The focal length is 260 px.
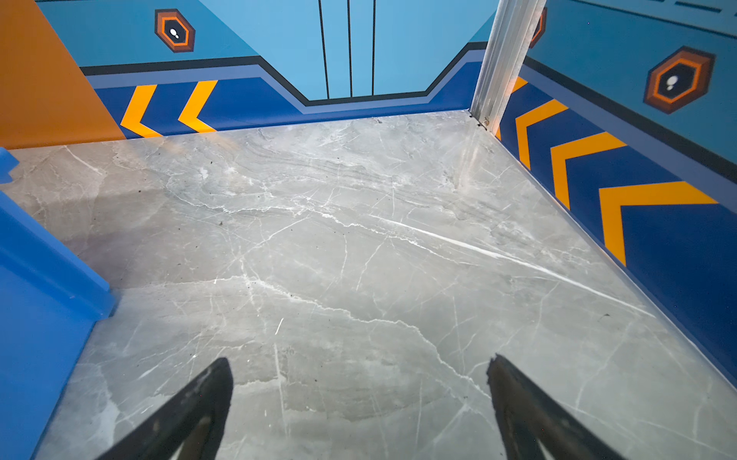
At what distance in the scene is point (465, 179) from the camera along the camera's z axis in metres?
0.299

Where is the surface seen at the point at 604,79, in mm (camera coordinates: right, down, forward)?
(256, -140, 270)

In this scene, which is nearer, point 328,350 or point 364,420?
point 364,420

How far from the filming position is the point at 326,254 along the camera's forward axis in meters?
0.230

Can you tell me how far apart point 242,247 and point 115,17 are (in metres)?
0.324

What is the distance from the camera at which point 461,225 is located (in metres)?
0.251

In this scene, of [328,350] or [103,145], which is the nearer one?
[328,350]

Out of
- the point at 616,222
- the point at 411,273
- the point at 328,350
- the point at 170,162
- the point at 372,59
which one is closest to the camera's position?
the point at 328,350

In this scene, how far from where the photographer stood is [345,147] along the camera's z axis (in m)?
0.348

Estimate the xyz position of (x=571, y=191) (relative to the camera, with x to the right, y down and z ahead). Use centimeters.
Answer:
(26.7, -3.7, 32.5)

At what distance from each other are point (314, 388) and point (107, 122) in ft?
1.579

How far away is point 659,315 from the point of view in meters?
0.190

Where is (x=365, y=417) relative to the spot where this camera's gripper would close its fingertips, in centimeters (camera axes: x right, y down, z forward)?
(0.4, 5.7, 5.7)

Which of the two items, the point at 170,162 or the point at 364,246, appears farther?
the point at 170,162

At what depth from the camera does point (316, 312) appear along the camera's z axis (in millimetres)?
194

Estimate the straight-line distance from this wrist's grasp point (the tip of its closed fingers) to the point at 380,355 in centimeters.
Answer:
8.8

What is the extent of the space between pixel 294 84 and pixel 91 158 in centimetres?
28.5

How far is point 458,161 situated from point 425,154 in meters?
0.042

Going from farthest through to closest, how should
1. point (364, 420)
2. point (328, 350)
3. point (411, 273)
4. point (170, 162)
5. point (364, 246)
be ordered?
point (170, 162), point (364, 246), point (411, 273), point (328, 350), point (364, 420)

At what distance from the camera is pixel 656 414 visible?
15.1cm

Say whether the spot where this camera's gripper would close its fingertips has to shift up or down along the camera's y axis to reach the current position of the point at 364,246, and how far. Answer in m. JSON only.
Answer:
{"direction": "up", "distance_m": 0.030}

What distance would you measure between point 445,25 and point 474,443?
448 millimetres

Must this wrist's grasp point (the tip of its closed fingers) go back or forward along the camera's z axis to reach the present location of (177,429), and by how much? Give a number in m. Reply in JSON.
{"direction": "back", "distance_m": 0.027}

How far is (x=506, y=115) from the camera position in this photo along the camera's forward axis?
1.390 feet

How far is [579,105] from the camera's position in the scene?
0.985ft

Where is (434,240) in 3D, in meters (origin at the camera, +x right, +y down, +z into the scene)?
(0.068, 0.016, 0.240)

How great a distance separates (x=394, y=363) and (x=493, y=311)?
84 mm
